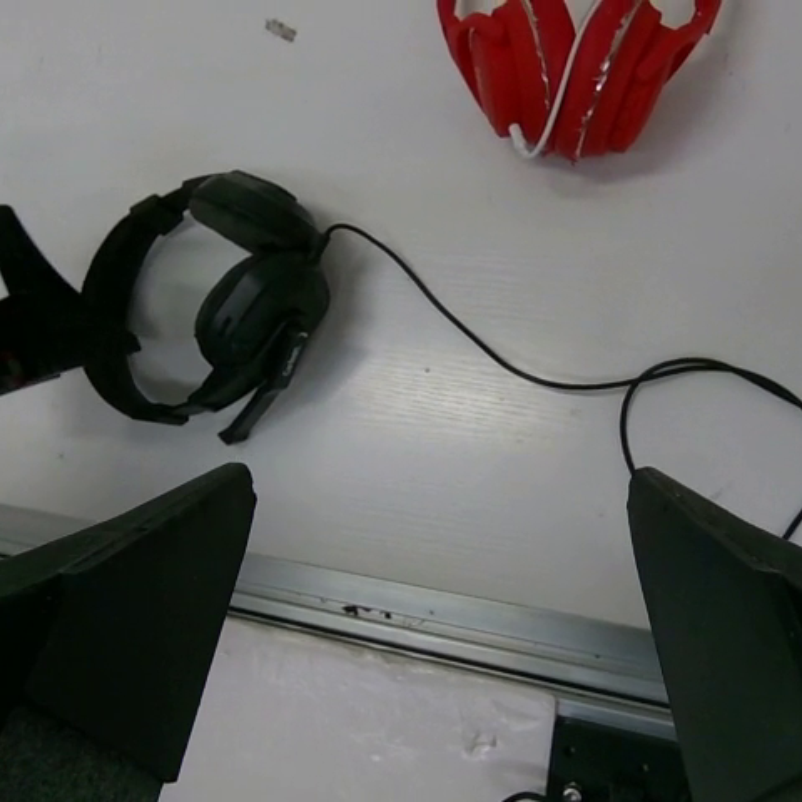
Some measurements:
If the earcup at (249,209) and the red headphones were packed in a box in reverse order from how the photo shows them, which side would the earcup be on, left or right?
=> Right.
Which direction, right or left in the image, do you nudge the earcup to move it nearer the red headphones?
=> Right.
